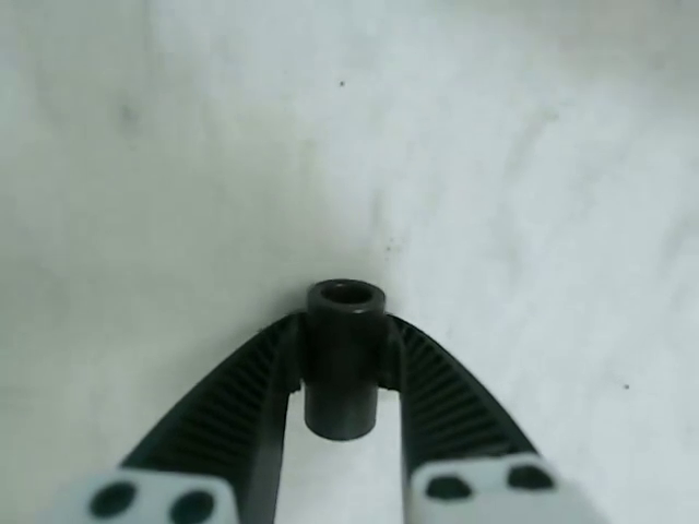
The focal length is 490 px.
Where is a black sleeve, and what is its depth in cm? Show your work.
Location: (344, 361)
Edges: (328, 439), (355, 281)
Span in pixels = sqrt((355 - 328)^2 + (439 - 281)^2) = 160 px
Actual span: about 4.0 cm
Distance = focal length * actual span / span in pixels = 490 * 4.0 / 160 = 12.2 cm
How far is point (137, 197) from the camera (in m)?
0.12
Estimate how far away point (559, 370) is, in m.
0.14
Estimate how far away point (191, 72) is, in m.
0.12
